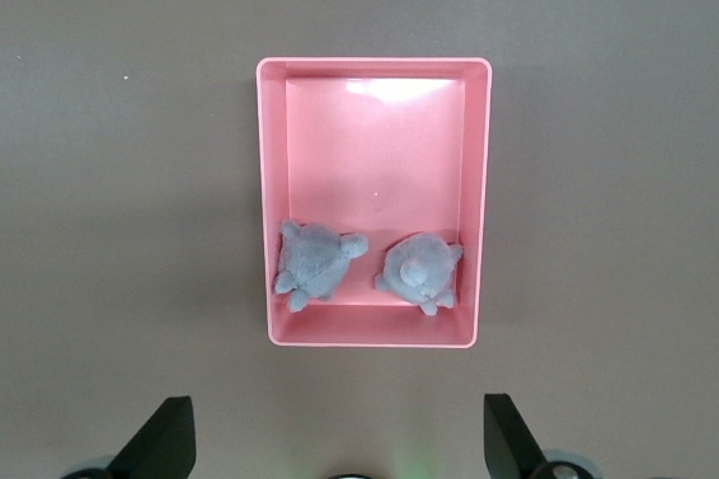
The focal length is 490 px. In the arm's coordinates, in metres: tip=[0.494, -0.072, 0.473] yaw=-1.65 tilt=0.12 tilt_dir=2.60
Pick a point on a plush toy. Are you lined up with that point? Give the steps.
Plush toy: at (313, 261)
Spot straight below the gripper: (378, 189)
Offset right in the picture: about -0.075 m
Offset up in the picture: about -0.073 m
Picture right, in the arm's axes = (cos(yaw), sin(yaw)) = (cos(-1.65), sin(-1.65)) = (-0.079, -0.997)
Picture up, in the arm's axes = (-sin(yaw), cos(yaw)) = (0.997, -0.079)
Move = offset right * picture right + offset up * picture up = -0.075 * (-0.079, -0.997) + (-0.073) * (0.997, -0.079) = (-0.067, 0.081) m
Target = tip + move = (0.494, -0.072) + (-0.067, 0.081) = (0.427, 0.009) m
Length of the move = sqrt((-0.067)^2 + 0.081^2) = 0.105 m
Lined up (within 0.02 m)? 0.105 >= 0.02, so no
